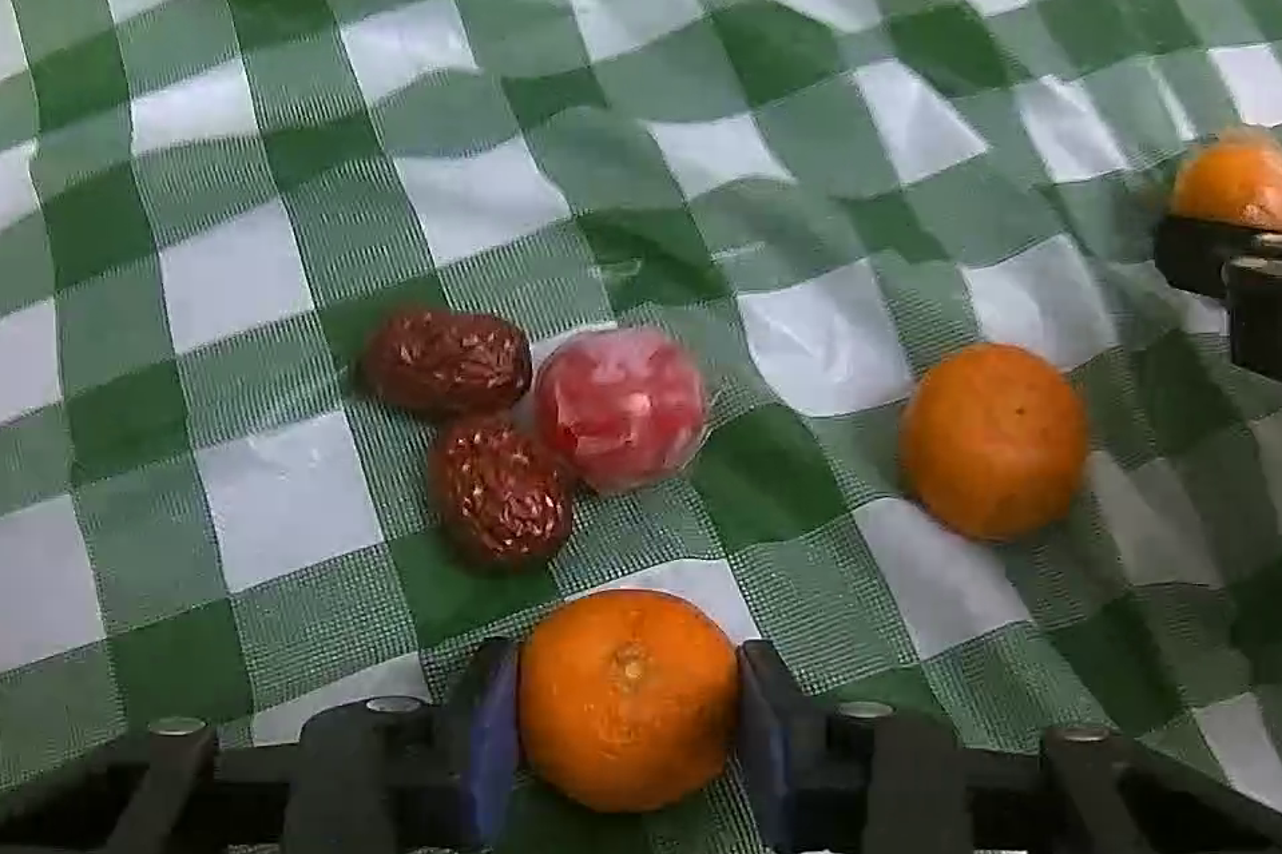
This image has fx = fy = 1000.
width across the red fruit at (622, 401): 1.2 inches
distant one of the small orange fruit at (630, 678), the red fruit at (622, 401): the red fruit
